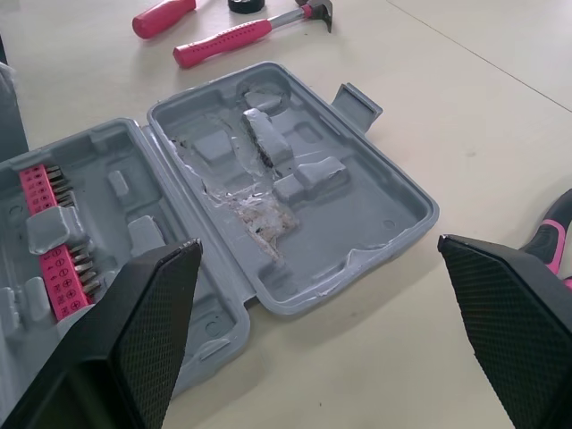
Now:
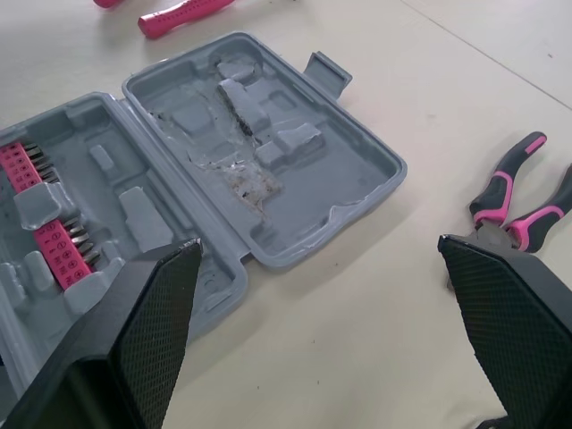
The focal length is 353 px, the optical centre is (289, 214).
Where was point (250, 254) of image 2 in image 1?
[255, 298]
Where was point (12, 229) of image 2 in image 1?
[22, 251]
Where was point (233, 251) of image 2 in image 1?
[238, 293]
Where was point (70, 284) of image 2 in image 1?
[65, 315]
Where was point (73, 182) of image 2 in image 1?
[88, 207]
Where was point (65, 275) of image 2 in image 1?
[62, 305]
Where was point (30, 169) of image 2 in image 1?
[48, 192]
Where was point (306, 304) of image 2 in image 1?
[314, 359]
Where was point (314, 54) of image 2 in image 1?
[343, 86]
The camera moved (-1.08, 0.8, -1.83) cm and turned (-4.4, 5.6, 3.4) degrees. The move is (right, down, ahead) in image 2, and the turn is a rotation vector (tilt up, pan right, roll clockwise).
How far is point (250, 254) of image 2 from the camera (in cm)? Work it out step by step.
Same point in image 1: (255, 298)
Lens distortion: small
Corrected for the turn = (255, 298) rotated by (4.4, -5.6, -3.4) degrees = (225, 274)
Shift in x = 225 - 250 = -25 px
Pixels from centre = 225 - 289 = -64 px
Depth = (focal length * move right - pixels from centre * move ahead) / shift = (353 * (-1.08) - (-64) * (-1.83)) / (-25) = (-381.24 - 117.12) / (-25) = -498.36 / (-25) = 19.9 cm
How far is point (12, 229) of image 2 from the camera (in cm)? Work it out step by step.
Same point in image 1: (22, 251)
Lens distortion: too large to triangulate
Depth ~ 21.4 cm
